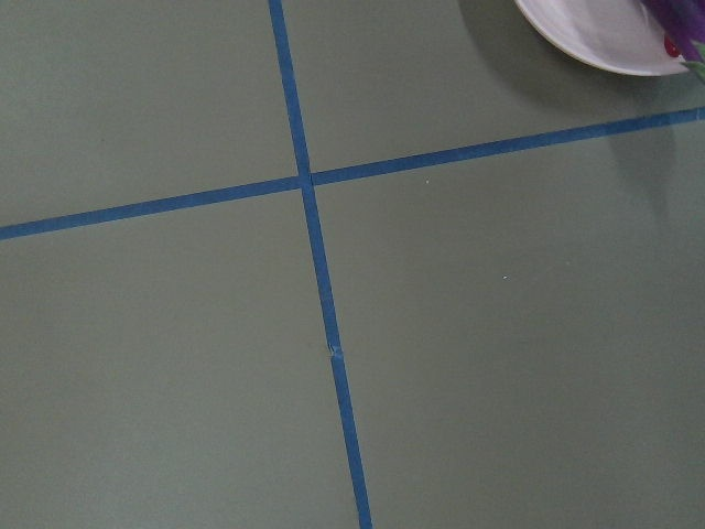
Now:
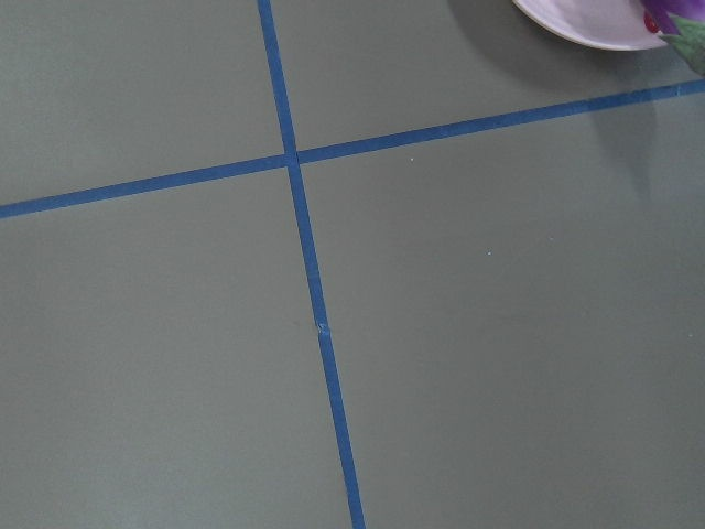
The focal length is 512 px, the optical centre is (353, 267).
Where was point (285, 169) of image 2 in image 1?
[299, 191]
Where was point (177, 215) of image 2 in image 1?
[189, 236]
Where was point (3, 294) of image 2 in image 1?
[12, 315]
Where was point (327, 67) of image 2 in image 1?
[342, 88]
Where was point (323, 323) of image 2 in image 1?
[336, 346]
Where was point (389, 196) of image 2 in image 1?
[404, 219]
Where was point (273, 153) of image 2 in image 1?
[287, 175]
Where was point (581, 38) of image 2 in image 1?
[599, 61]
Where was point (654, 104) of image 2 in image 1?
[673, 128]
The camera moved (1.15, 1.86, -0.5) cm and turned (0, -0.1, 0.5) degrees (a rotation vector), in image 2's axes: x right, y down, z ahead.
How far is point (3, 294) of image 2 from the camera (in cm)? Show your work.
In image 1: (12, 315)
Lens distortion: small
Without the rotation = (12, 315) rotated by (0, 0.1, -0.5) degrees = (14, 318)
Disparity in y = 318 - 294 = 24 px
Pixels from centre = 318 - 267 = 51 px
Depth = (focal length · move down - pixels from centre · move ahead) / disparity = (512 · 1.86 - 51 · (-0.5)) / 24 = (952.32 - (-25.5)) / 24 = 977.82 / 24 = 40.7 cm
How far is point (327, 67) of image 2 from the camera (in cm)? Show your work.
In image 1: (342, 88)
Lens distortion: small
Without the rotation = (342, 88) rotated by (0, 0.1, -0.5) degrees = (341, 88)
Disparity in y = 88 - 67 = 21 px
Pixels from centre = 88 - 267 = -179 px
Depth = (focal length · move down - pixels from centre · move ahead) / disparity = (512 · 1.86 - (-179) · (-0.5)) / 21 = (952.32 - 89.5) / 21 = 862.82 / 21 = 41.1 cm
